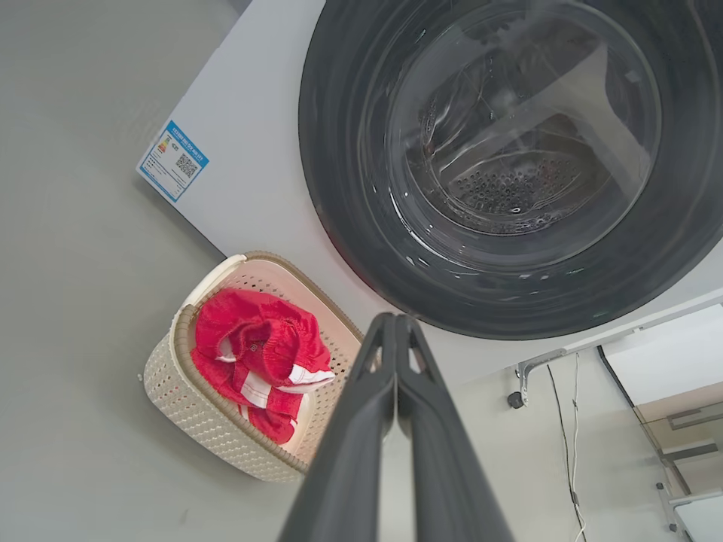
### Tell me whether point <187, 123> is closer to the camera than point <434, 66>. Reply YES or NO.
NO

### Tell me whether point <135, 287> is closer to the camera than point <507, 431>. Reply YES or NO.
YES

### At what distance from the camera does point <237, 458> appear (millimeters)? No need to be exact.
about 423 mm

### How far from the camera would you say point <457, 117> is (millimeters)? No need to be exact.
about 430 mm

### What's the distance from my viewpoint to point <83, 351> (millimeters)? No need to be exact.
about 426 mm

